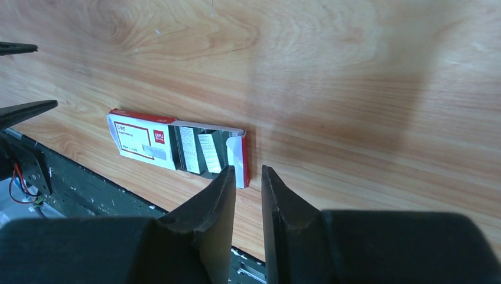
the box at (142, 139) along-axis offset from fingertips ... 4.4 centimeters.
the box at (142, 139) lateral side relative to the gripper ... Left.
